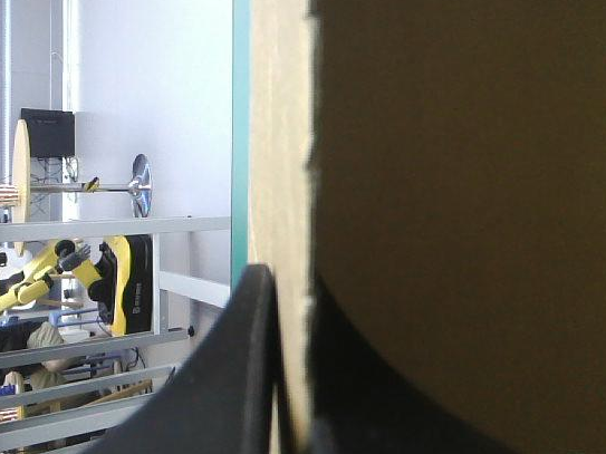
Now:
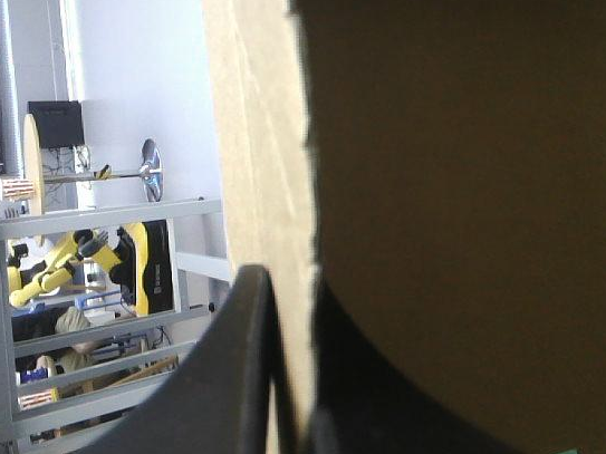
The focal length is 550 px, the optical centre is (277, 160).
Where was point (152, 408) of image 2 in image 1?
on the gripper
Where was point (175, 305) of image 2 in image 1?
[154, 326]
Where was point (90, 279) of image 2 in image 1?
[67, 295]
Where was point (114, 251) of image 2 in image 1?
[95, 266]
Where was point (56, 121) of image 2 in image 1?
[48, 130]
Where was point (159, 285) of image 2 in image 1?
[138, 304]
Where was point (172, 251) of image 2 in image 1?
[155, 269]
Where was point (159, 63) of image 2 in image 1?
[158, 79]
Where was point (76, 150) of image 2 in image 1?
[65, 161]
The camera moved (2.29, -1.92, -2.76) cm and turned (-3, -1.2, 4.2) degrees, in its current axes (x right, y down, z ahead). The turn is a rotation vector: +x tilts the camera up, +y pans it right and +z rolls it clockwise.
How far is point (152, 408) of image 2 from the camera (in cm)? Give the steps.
Match in image 1: it moves with the camera, so can't triangulate
Estimated depth: about 6.9 cm
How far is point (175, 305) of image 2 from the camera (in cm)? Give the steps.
Match in image 1: (154, 326)
Lens distortion: small
Corrected for the turn = (154, 326) rotated by (3, 1.2, -4.2) degrees = (179, 302)
Shift in x = 179 - 175 = 4 px, too small to triangulate
Estimated depth: about 299.0 cm
